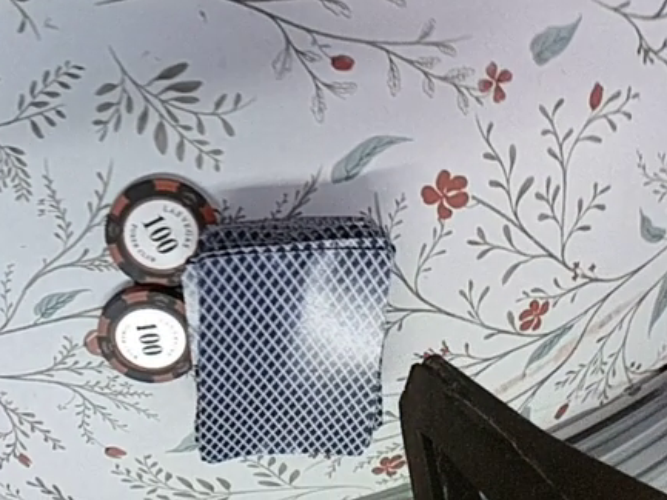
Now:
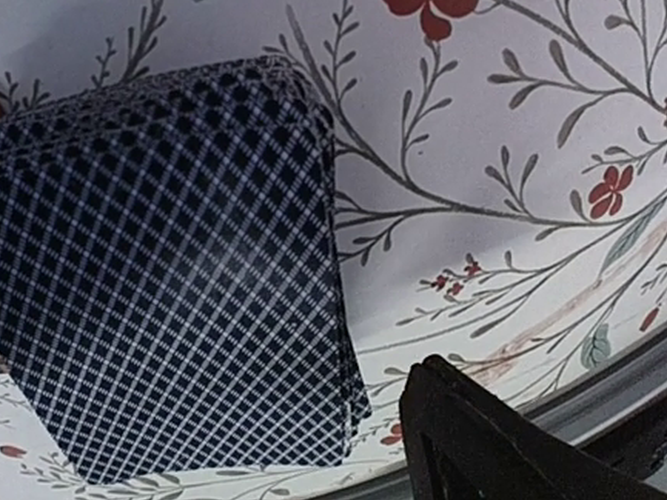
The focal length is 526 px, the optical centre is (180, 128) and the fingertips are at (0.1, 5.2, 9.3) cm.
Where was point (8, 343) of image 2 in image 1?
[201, 357]
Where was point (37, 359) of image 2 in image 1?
[211, 369]
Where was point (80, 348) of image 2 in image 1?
[236, 365]
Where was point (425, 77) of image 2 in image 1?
[434, 237]
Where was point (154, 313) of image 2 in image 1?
[282, 347]
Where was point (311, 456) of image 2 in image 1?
[346, 446]
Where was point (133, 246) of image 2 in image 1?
[284, 309]
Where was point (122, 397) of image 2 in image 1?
[250, 395]
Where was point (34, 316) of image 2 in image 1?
[221, 342]
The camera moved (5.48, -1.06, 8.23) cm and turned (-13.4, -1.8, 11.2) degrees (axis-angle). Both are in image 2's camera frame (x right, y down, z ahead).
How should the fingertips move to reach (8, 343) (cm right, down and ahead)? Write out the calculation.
Match in image 1: (201, 357)
Lens distortion: too large to triangulate
Depth ≈ 8.7 cm
Right of the camera ≈ -3.1 cm
Down from the camera ≈ 3.9 cm
Offset = (right, down, depth) - fingertips = (-3.1, 3.9, 8.7) - (0.1, 5.2, 9.3) = (-3.2, -1.3, -0.6) cm
Is that point where the fingertips would close? maybe
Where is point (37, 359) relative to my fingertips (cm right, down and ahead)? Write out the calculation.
Match in image 1: (211, 369)
Lens distortion: too large to triangulate
Depth ≈ 8.8 cm
Right of the camera ≈ -2.6 cm
Down from the camera ≈ 4.3 cm
Offset = (right, down, depth) - fingertips = (-2.6, 4.3, 8.8) - (0.1, 5.2, 9.3) = (-2.7, -0.9, -0.5) cm
Is that point where the fingertips would close? maybe
